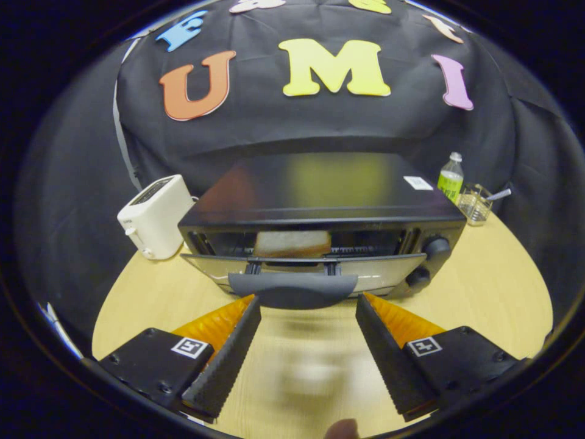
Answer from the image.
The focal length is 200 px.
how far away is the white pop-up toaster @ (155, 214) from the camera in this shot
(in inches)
The camera is separated from the white pop-up toaster @ (155, 214) by 14.4 inches.

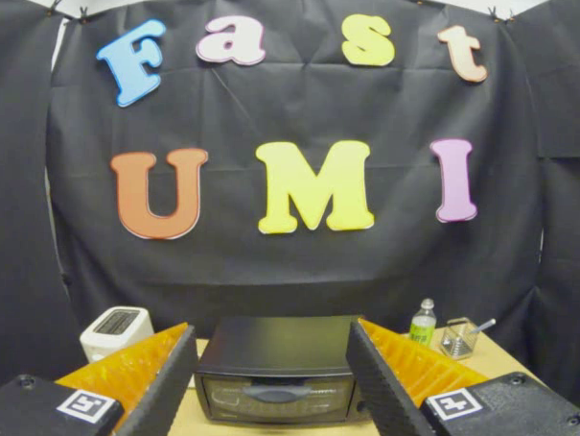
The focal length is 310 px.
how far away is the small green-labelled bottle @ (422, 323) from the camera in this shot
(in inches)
The camera is separated from the small green-labelled bottle @ (422, 323) by 26.6 inches.

